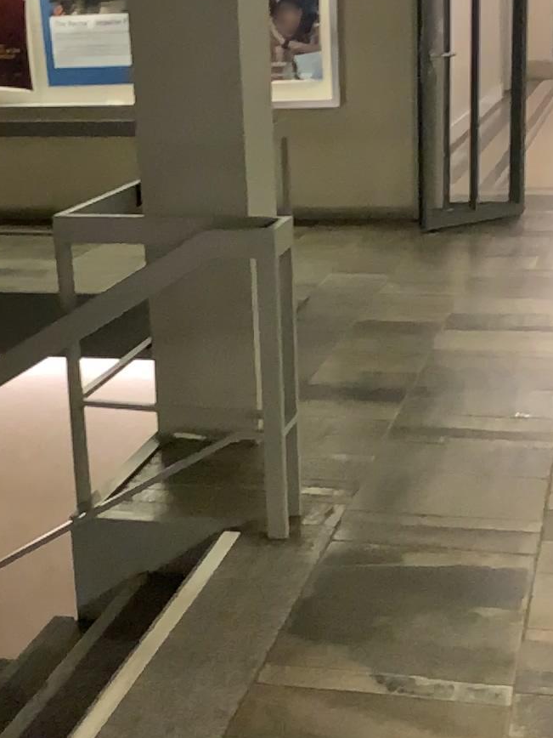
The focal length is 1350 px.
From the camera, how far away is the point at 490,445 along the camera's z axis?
451cm

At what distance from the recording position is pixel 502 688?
9.84 ft

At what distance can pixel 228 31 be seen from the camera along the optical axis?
14.3 feet

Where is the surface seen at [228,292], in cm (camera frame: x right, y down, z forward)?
(-16, -25, 451)

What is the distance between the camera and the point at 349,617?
3370mm

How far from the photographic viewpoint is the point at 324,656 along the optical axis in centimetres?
318

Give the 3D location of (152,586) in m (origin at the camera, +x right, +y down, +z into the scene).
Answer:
(-0.36, 0.64, 3.97)

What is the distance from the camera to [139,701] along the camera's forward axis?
3.01 metres

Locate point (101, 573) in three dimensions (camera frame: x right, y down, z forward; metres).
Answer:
(-0.52, 0.61, 4.04)

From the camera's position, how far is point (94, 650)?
3.59 metres

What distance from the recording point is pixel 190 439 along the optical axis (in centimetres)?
438

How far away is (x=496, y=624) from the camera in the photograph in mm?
3298
